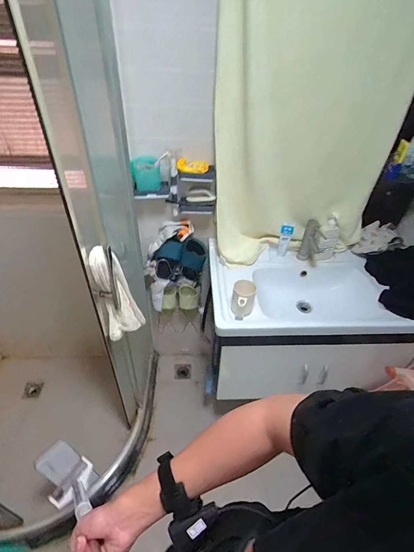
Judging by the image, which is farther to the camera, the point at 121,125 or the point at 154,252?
the point at 154,252

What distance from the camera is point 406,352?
3.412 ft

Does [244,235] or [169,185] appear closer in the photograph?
[169,185]

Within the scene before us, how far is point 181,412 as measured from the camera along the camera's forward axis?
63.59 inches

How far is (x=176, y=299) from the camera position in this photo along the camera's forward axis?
4.719ft

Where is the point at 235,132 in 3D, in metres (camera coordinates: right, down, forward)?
(0.095, -0.482, 1.018)

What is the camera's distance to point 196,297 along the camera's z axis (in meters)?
1.405

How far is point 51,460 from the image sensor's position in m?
1.033

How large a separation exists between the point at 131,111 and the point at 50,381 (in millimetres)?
1478

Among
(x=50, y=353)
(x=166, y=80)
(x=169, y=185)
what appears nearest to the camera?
(x=166, y=80)

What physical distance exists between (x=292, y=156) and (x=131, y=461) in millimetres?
1513

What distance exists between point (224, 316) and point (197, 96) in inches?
28.33

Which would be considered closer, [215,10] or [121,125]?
[215,10]

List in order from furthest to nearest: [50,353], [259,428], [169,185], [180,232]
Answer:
[50,353] → [180,232] → [169,185] → [259,428]

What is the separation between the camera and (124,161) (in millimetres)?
1071

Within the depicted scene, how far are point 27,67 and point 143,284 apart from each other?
0.968 m

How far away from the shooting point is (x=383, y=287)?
1.098 m

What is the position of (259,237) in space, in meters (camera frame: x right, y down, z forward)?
(0.221, -0.161, 1.269)

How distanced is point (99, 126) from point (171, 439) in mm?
1421

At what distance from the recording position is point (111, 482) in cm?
134.7

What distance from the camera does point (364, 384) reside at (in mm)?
1187

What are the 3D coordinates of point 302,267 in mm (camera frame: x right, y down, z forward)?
(397, -37, 1268)

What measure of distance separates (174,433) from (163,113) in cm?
146.0
